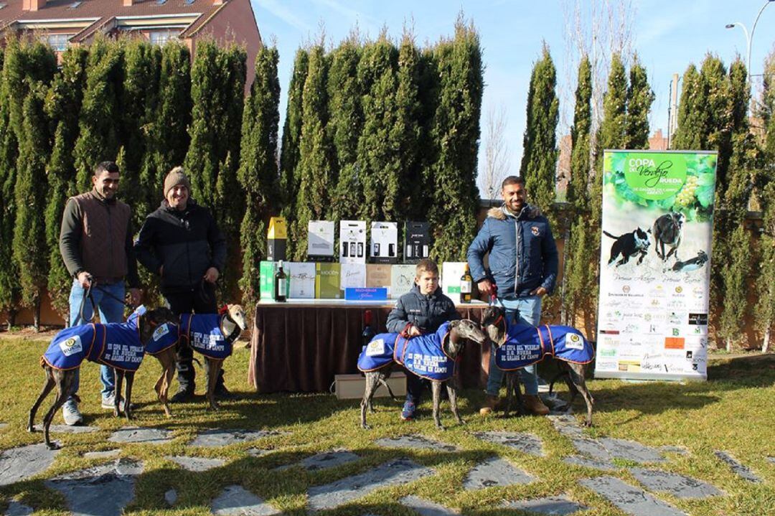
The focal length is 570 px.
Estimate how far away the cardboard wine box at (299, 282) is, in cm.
564.8
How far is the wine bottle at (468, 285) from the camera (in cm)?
558.6
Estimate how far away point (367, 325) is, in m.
5.13
